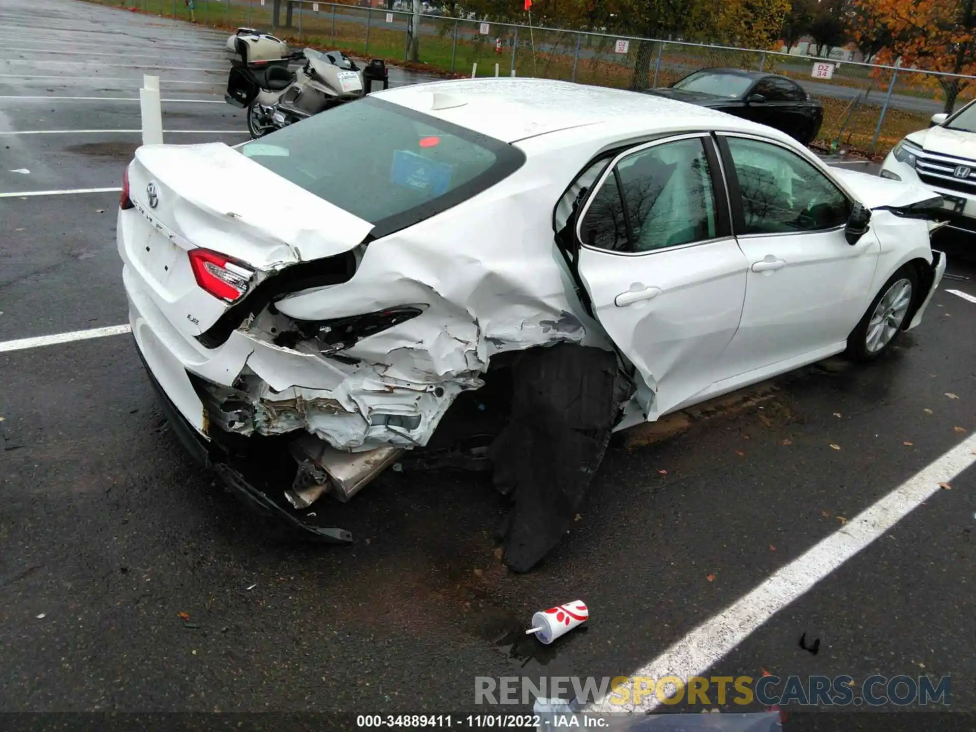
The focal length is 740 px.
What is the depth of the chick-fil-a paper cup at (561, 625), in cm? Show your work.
Opposite edges: (527, 634), (582, 600)
Real size ≈ 23.7 cm
Size in the image = √((582 − 527)² + (634 − 600)²) = 65 px
Distance from the camera = focal length × real size / size in the image = 740 × 23.7 / 65 = 269.8 cm
